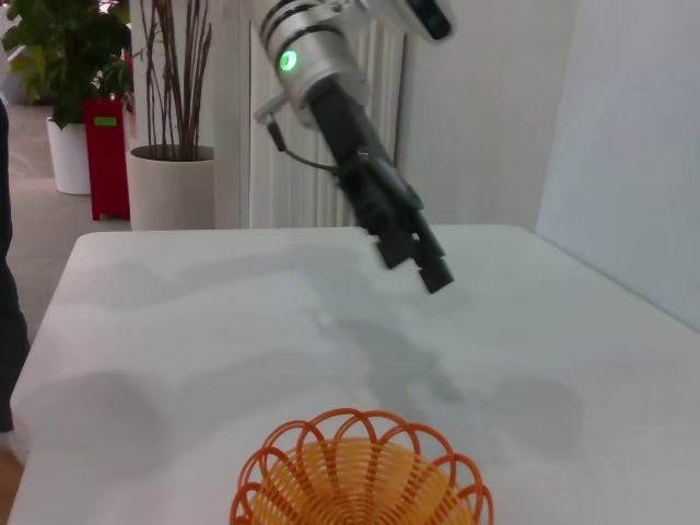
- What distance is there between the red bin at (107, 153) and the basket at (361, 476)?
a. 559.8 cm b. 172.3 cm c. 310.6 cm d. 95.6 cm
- c
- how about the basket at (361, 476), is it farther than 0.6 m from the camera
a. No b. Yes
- a
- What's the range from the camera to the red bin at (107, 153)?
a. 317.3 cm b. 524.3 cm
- a
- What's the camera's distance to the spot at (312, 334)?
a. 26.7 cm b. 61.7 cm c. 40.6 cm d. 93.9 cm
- b
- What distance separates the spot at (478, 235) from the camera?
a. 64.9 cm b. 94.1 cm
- b
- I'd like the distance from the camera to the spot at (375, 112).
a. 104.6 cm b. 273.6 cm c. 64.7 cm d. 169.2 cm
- d
